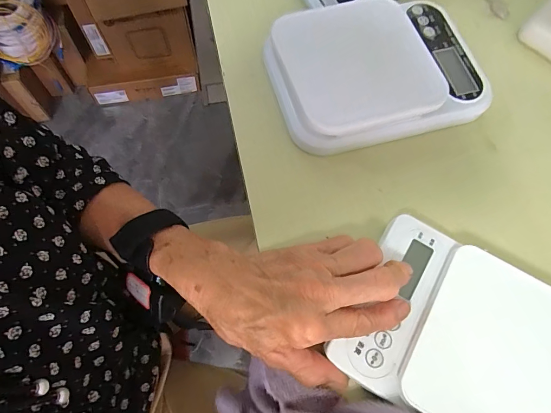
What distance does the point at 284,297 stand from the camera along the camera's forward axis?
23.2 cm

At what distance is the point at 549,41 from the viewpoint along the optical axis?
1.297 feet

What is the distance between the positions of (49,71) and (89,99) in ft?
0.476

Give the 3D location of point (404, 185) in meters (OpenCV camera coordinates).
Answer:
(0.117, -0.019, 0.333)

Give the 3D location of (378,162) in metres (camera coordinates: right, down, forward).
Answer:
(0.094, -0.040, 0.334)

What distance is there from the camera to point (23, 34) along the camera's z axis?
94.9 cm

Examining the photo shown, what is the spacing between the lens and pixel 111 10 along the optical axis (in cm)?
92.6

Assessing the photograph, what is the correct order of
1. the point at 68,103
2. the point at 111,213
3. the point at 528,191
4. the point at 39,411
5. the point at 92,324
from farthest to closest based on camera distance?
the point at 68,103 > the point at 528,191 > the point at 111,213 > the point at 92,324 > the point at 39,411

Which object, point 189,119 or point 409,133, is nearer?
point 409,133

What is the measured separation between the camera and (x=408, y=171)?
33.6 cm

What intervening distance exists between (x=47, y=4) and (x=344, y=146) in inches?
46.78

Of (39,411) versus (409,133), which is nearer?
(39,411)

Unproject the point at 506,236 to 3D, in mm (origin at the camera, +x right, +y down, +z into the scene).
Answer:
(201, 27, 325)

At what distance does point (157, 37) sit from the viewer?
3.455 ft

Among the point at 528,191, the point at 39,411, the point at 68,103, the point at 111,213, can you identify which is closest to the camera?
the point at 39,411

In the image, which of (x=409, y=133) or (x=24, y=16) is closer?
(x=409, y=133)

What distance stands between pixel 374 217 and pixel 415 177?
0.057 meters

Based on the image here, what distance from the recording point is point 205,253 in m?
0.268

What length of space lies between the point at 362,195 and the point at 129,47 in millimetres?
1024

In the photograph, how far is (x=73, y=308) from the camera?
236 mm

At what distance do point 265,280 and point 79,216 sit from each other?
7.13 inches

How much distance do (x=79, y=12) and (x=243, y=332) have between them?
48.09 inches

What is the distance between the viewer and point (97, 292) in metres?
0.282
